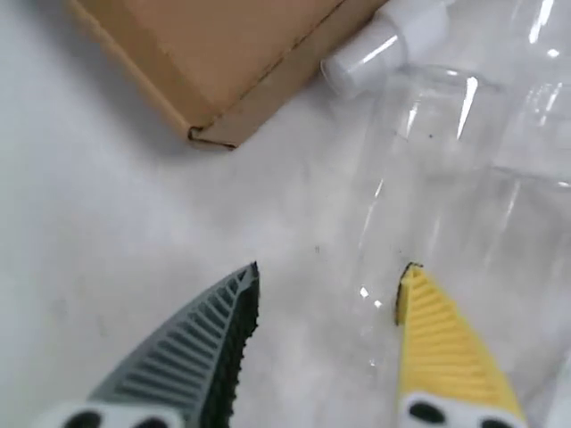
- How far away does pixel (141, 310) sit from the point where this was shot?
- 0.187 meters
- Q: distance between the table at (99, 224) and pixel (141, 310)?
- 0.045 meters
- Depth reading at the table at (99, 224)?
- 0.189 meters
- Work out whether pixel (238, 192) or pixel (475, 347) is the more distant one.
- Pixel (238, 192)
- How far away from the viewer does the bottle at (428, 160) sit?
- 0.160 meters
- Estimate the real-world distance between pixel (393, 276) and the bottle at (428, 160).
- 0.049 meters
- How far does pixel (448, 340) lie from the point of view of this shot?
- 0.097 meters
